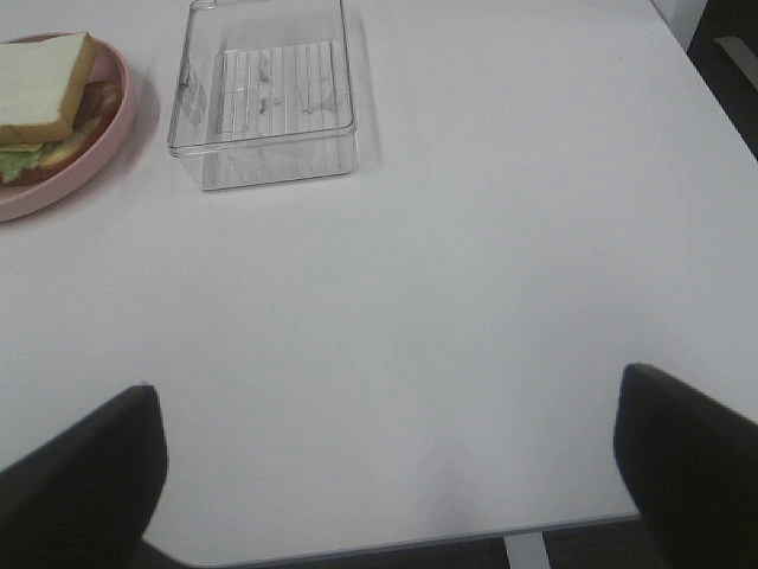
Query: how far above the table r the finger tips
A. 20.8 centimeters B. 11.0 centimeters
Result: A. 20.8 centimeters
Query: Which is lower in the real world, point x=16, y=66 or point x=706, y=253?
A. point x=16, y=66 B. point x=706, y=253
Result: B. point x=706, y=253
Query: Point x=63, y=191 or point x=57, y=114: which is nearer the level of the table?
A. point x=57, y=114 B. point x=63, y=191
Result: B. point x=63, y=191
